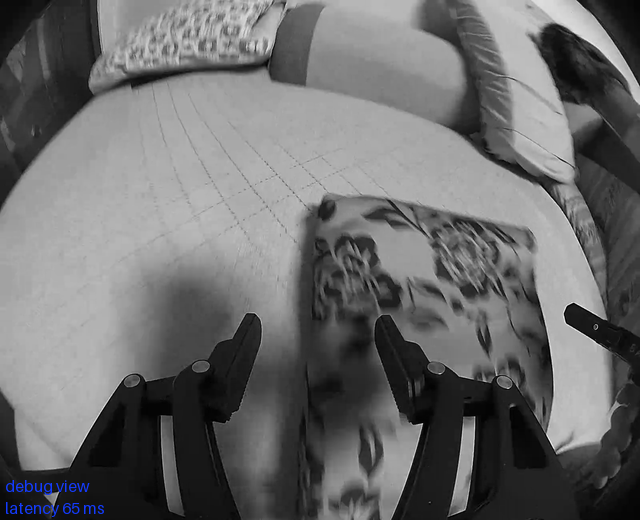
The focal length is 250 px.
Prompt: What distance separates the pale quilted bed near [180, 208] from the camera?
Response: 8in

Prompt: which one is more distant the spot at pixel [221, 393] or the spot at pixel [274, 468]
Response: the spot at pixel [274, 468]

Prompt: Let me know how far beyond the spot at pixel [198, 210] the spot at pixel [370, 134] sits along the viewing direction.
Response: 5in

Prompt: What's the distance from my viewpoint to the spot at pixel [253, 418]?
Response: 5in

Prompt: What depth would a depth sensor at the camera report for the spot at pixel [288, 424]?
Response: 5in

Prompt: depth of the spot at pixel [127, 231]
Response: 7in

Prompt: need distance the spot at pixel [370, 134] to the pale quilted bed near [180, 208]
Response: 12in

